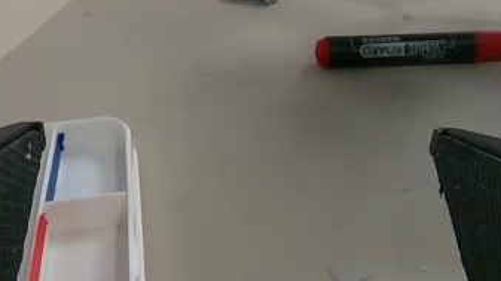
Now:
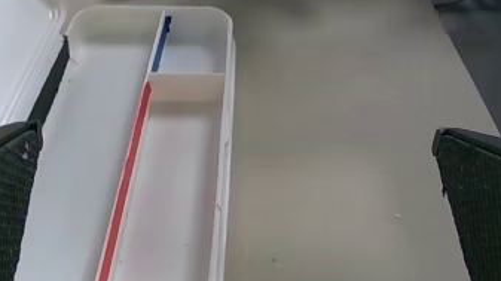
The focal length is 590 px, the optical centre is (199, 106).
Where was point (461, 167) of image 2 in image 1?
on the gripper
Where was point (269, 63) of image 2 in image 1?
hidden
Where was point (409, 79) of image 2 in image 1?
out of view
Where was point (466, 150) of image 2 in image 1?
on the gripper
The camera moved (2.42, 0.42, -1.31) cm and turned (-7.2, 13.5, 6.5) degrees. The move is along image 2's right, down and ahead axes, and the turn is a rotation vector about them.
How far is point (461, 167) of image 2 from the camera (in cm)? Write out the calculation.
In image 1: it moves with the camera, so can't triangulate
Depth ≈ 9.4 cm
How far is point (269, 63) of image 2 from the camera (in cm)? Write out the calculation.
In image 1: hidden, so can't triangulate
Depth ≈ 30.3 cm
